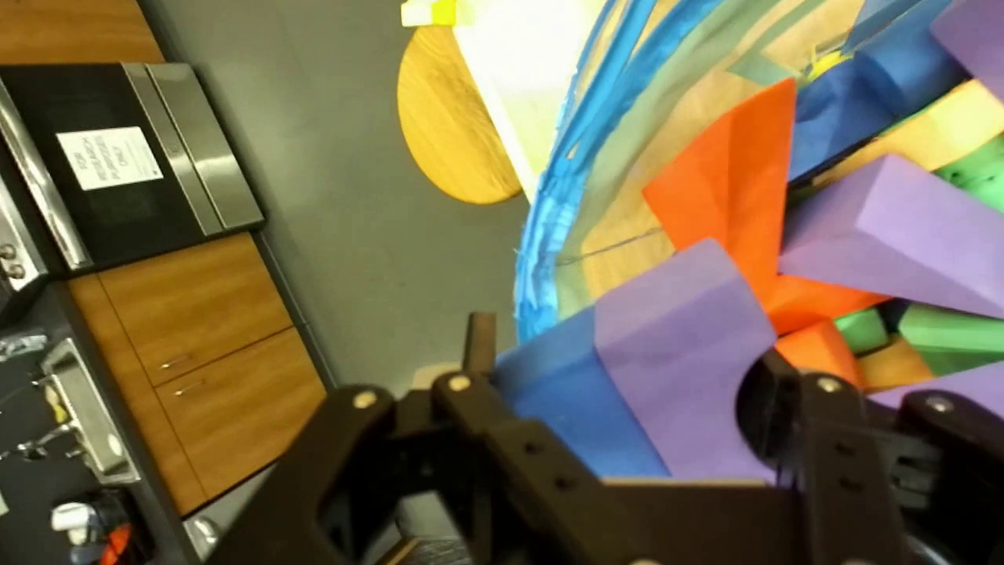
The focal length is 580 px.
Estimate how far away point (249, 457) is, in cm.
209.9
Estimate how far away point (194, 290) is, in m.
2.154
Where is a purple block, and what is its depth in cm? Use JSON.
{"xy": [685, 332], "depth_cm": 13.3}
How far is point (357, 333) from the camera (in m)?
2.257
